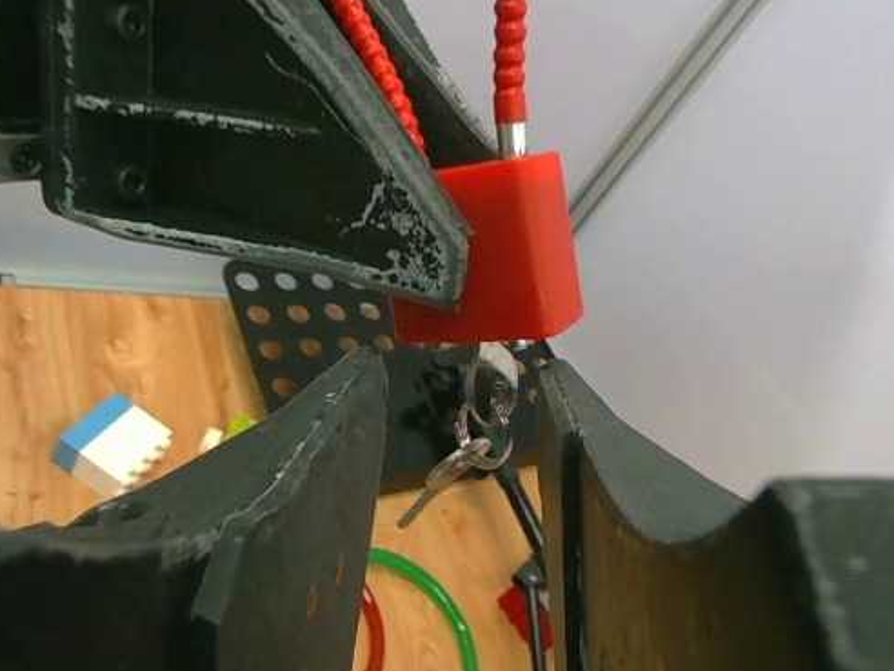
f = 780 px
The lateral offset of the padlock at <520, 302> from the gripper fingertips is 0.4 inches right.
